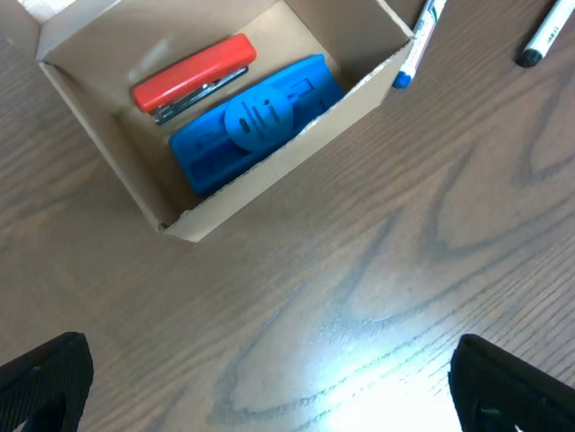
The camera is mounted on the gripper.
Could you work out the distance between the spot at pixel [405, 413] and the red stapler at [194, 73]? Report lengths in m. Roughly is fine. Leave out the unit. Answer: 0.31
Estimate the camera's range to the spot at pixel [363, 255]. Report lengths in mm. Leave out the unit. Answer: 316
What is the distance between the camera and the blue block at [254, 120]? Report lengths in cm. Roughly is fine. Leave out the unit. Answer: 30
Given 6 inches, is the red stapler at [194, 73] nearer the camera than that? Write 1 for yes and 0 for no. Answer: 0
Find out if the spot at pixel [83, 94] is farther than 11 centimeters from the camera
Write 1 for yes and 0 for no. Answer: 1
